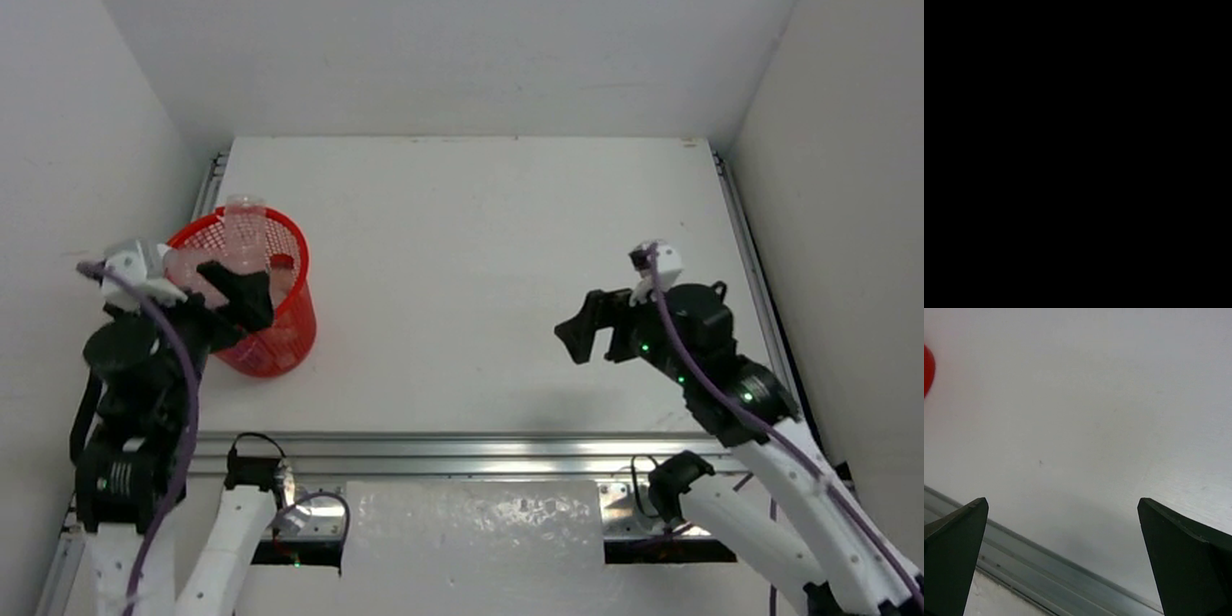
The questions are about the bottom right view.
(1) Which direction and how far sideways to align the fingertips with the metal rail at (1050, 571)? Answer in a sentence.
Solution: Seen from the wrist camera, the metal rail at (1050, 571) is offset from the fingertips by 1.9 cm to the left.
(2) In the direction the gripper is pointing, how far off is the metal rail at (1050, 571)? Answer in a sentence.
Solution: The remaining forward travel before the fingers are even with the metal rail at (1050, 571) is 4.4 cm.
